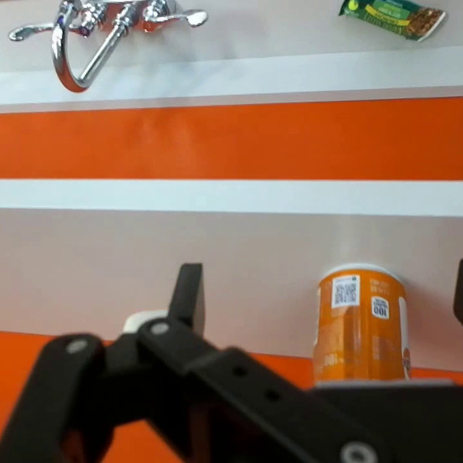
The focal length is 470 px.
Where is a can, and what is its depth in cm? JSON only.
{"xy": [360, 328], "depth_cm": 26.7}
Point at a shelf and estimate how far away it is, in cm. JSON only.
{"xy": [18, 256], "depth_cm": 35.7}
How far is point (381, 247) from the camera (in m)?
0.28
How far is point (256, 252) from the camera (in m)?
0.30
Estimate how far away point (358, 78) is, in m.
0.68
